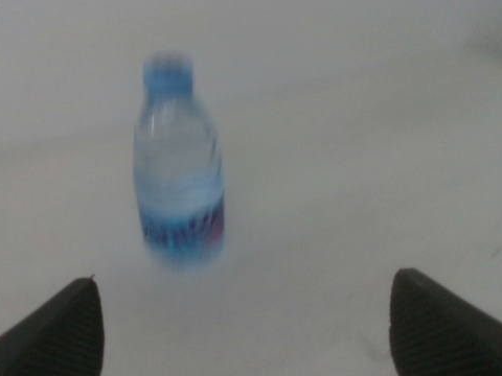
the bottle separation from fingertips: 0.209 metres
